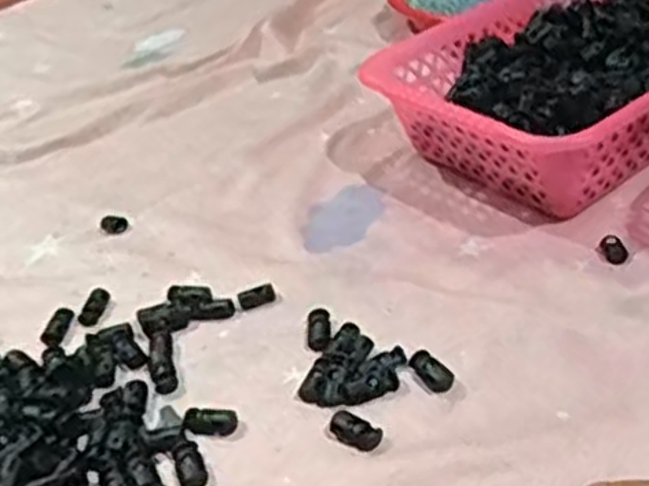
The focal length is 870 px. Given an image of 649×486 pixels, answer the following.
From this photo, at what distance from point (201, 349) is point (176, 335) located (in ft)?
0.074

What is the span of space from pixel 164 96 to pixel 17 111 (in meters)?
0.135

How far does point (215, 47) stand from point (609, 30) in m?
0.387

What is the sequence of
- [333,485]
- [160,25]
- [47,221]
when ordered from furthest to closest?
[160,25], [47,221], [333,485]

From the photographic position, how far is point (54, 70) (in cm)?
92.9

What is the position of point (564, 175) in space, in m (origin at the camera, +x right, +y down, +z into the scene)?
(0.148, -0.042, 0.523)

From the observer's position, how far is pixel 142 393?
1.660 feet

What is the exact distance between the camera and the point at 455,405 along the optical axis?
44.5 centimetres

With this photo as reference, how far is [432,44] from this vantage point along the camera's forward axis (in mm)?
665

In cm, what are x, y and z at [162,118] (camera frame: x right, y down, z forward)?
(-13.7, -10.8, 79.7)

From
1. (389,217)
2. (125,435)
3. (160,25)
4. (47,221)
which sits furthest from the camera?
(160,25)

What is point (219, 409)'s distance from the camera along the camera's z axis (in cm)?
48.0

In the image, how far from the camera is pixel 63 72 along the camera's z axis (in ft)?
3.010

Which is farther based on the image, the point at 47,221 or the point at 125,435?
the point at 47,221

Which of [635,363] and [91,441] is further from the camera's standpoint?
[91,441]

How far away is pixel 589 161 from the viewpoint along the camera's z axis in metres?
0.520

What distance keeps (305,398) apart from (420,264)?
12.1 cm

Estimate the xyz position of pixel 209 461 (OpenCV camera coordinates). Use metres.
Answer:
(-0.057, 0.112, 0.458)

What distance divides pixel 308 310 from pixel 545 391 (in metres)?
0.159

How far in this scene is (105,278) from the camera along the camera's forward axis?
2.004 ft

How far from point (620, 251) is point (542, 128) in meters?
0.110

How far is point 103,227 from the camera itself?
2.168 feet

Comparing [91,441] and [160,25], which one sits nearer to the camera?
[91,441]
